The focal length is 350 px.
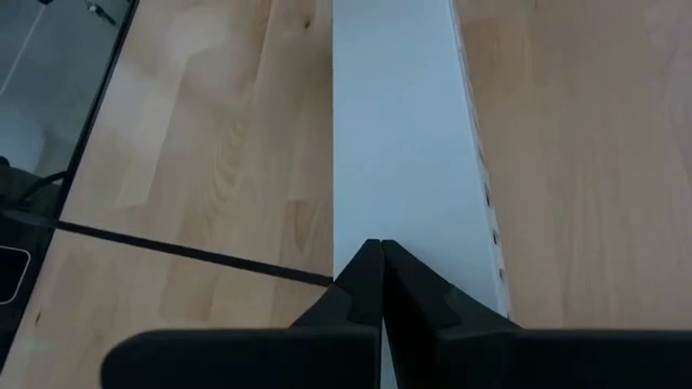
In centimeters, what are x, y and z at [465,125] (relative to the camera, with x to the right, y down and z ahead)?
(3.8, -2.3, 11.2)

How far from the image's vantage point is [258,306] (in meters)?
0.182

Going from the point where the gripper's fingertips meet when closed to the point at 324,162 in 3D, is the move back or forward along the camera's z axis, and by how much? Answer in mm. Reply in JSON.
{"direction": "forward", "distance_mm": 85}

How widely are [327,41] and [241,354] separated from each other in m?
0.223

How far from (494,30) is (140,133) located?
10.59 inches

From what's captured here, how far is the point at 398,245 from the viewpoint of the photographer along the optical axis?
100 millimetres

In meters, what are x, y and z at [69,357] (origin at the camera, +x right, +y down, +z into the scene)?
(-0.186, 0.108, 0.232)

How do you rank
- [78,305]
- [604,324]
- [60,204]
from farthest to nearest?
1. [60,204]
2. [78,305]
3. [604,324]

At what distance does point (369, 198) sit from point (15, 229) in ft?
1.085

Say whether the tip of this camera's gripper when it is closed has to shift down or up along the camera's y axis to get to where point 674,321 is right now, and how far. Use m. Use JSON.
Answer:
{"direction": "down", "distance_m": 0.022}

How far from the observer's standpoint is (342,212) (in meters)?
0.121

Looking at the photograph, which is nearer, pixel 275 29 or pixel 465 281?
pixel 465 281

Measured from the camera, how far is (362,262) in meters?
0.088

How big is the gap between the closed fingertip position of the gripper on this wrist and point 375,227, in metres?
0.010

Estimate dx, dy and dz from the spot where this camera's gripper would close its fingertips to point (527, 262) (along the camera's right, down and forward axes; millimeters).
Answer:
(60, 7, 27)

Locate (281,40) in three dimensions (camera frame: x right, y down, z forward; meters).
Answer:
(-0.046, -0.109, 0.245)

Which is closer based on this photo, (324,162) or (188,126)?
(324,162)

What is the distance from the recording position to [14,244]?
0.928ft

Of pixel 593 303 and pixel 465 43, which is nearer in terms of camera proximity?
pixel 593 303

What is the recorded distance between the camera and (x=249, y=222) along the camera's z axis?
0.203 metres

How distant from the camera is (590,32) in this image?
154 mm

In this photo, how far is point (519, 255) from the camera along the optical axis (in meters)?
0.138

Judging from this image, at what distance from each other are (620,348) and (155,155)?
0.962 feet

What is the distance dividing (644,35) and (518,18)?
0.052 meters

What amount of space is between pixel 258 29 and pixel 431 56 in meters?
0.180

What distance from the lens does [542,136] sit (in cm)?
14.9

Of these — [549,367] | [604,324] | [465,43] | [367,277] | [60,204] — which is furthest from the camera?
[60,204]
